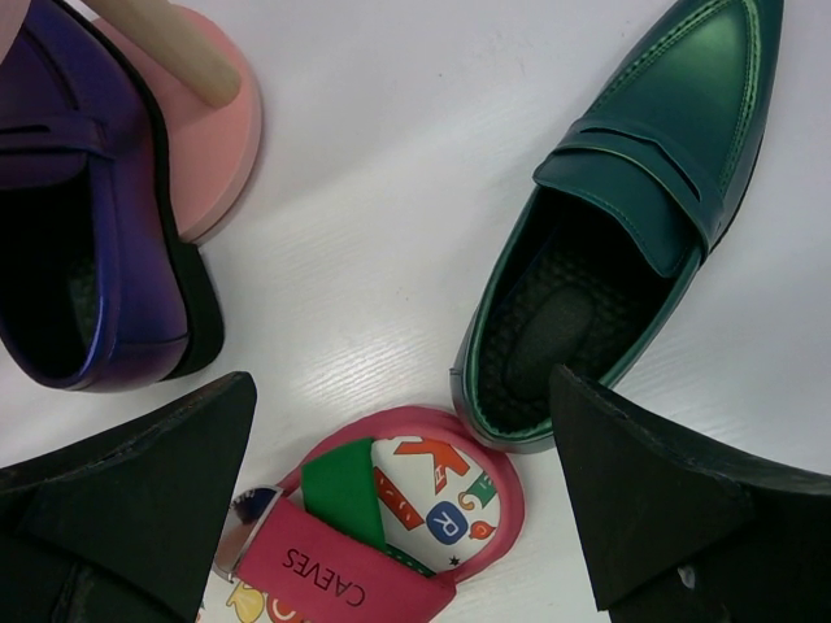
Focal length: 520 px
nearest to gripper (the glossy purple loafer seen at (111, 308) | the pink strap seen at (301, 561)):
pink strap
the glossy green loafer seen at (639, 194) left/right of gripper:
right
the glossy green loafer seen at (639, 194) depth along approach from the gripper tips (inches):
4.1
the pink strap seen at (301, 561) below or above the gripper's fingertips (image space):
below
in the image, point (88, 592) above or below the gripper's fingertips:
below
